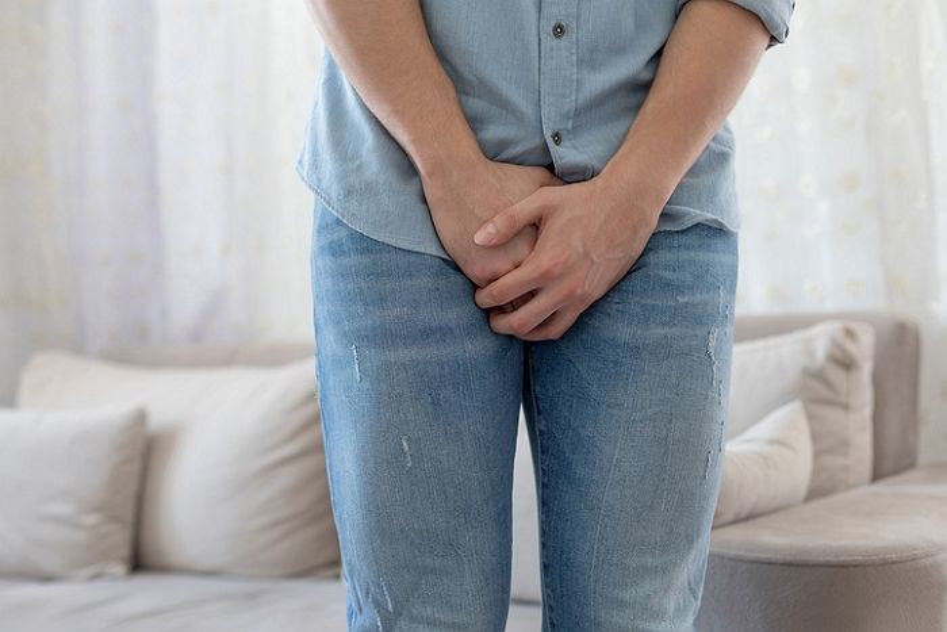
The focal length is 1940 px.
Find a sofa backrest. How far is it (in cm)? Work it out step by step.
Position in the image: (751, 324)
Edge pixels: (108, 351), (913, 378)
Apparent span = √((913 − 108)² + (378 − 351)²) = 805 px
True span ≈ 116.4 cm
Depth = focal length × true span / apparent span = 1940 × 116.4 / 805 = 280.5 cm
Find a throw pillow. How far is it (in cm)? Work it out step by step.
Position in the image: (215, 462)
Edge pixels: (45, 351), (337, 548)
Apparent span = √((337 − 45)² + (548 − 351)²) = 352 px
True span ≈ 53.2 cm
Depth = focal length × true span / apparent span = 1940 × 53.2 / 352 = 293.2 cm
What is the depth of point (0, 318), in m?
3.742
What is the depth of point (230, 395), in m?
3.028
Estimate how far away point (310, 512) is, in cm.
288.4
